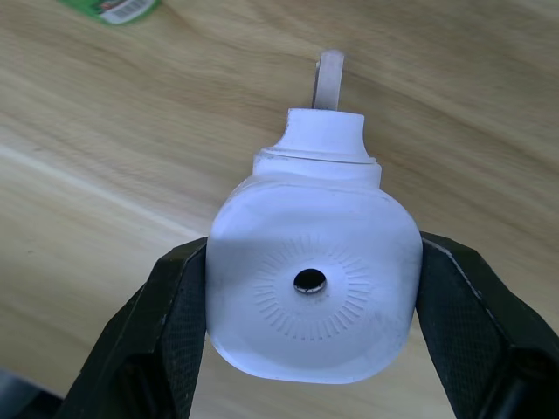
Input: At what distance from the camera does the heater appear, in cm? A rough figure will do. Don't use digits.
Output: nine centimetres
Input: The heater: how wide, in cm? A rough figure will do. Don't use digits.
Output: five centimetres
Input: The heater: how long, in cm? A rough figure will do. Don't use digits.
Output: ten centimetres
